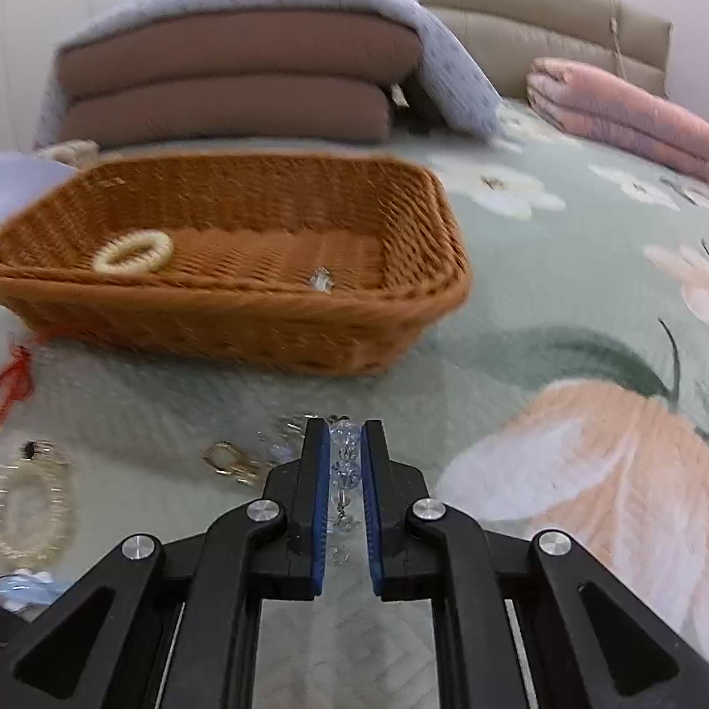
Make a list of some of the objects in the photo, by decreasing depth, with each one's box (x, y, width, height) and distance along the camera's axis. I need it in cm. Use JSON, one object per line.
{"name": "folded brown quilt", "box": [58, 75, 333, 72], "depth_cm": 54.0}
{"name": "folded brown quilt", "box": [57, 9, 364, 90], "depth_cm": 49.9}
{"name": "cream beaded bracelet", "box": [91, 229, 83, 46], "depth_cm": 25.2}

